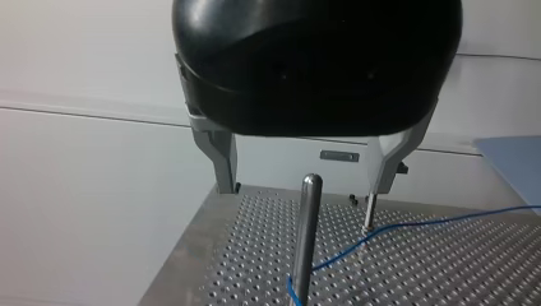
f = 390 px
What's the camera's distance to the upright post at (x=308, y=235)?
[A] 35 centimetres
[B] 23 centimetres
[B]
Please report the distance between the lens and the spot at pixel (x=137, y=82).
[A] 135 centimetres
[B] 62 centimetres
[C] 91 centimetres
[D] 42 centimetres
[A]
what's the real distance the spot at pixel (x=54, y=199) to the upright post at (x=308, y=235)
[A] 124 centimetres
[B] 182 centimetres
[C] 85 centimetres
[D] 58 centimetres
[A]
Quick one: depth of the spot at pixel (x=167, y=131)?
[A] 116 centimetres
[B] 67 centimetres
[A]
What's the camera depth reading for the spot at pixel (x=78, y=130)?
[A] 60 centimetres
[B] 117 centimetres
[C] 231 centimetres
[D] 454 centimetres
[B]
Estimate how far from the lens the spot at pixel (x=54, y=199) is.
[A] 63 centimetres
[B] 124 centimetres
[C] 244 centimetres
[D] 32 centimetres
[B]
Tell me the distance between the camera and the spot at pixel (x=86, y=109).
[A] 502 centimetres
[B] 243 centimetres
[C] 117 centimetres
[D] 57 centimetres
[C]
